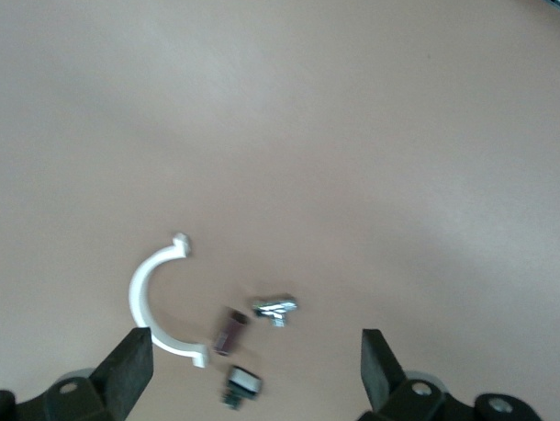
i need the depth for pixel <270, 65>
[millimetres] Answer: 462 millimetres
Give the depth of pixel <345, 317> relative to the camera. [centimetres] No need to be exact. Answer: 51 centimetres
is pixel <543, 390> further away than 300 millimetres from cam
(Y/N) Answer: Y
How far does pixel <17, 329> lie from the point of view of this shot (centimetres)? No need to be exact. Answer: 56 centimetres
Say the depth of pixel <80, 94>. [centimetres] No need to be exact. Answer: 49 centimetres
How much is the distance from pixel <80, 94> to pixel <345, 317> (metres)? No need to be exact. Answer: 0.49 metres
